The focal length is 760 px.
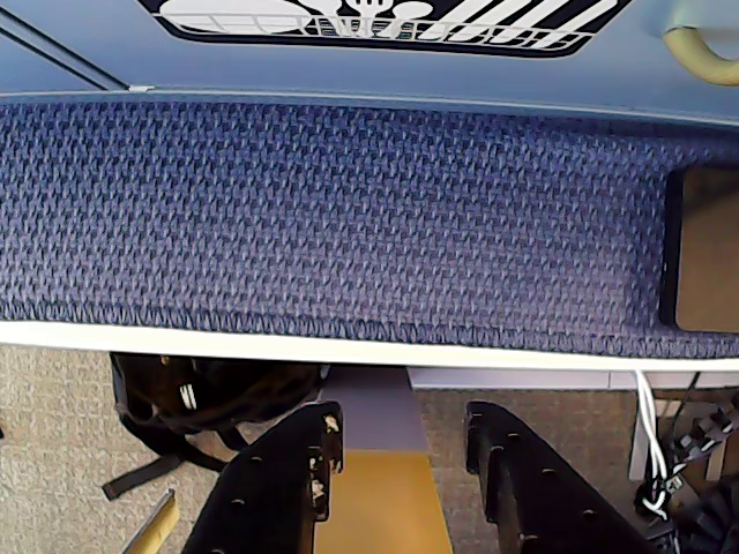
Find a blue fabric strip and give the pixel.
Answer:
(346, 207)

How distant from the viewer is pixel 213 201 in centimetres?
35.1

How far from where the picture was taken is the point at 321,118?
0.35 metres

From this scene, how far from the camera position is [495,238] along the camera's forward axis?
353 mm

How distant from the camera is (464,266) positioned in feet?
1.16

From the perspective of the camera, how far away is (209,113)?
0.35 meters

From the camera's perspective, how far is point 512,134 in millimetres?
350
